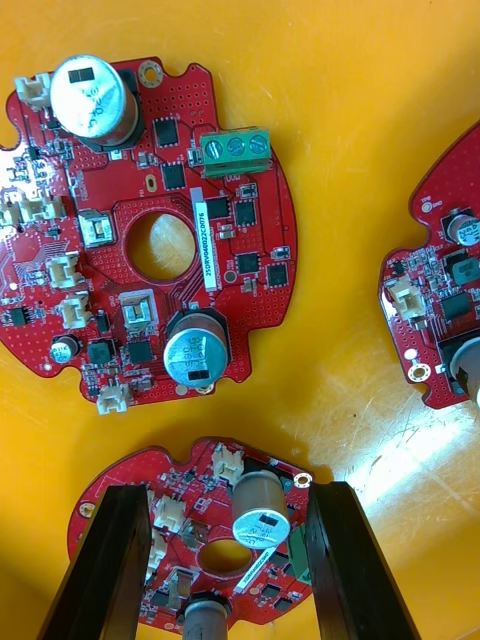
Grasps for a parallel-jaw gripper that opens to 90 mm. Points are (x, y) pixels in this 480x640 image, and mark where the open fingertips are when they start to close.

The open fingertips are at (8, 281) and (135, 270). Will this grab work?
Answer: Yes

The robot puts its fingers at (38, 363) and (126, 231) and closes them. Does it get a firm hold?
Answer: No

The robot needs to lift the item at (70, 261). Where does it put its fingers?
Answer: [[22, 293], [126, 284]]

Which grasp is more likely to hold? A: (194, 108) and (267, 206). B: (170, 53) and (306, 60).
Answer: A

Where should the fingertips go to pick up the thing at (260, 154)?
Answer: [[230, 87], [237, 217]]

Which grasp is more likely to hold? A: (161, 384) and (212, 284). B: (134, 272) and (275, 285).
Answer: A

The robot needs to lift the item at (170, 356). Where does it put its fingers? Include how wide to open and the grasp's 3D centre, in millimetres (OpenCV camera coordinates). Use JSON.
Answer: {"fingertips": [[131, 335], [266, 347]], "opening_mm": 38, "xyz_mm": [-8, 9, 110]}

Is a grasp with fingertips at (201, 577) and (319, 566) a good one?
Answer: No

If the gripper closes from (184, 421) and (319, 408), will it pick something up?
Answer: No

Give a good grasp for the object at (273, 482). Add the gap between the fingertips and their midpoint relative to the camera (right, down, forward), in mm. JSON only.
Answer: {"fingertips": [[194, 509], [318, 490]], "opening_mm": 40, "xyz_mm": [8, 61, 125]}

